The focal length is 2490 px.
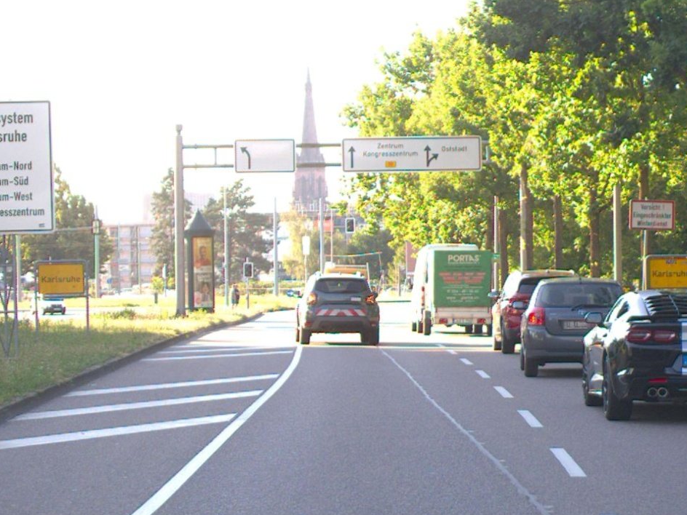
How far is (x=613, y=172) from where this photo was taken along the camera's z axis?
64.6m

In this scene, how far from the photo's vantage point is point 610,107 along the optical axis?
174 feet

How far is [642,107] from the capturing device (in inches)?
2101

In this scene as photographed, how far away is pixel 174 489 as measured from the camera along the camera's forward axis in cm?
1733

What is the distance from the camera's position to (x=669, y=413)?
26.4m

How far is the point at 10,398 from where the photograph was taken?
25.7 meters

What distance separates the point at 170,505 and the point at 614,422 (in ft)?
31.0

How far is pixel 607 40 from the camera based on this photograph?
44.4 m

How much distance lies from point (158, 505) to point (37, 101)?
22405 mm

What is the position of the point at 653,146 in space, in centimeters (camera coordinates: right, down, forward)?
(657, -233, 5262)

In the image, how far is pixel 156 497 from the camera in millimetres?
16665

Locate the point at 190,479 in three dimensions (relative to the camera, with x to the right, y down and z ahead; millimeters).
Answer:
(-1108, 1597, 18031)

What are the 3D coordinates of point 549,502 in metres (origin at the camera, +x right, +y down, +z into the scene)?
(1.34, 1.60, 16.25)

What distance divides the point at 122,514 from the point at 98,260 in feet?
111

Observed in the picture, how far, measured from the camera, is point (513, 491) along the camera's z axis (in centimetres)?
1726
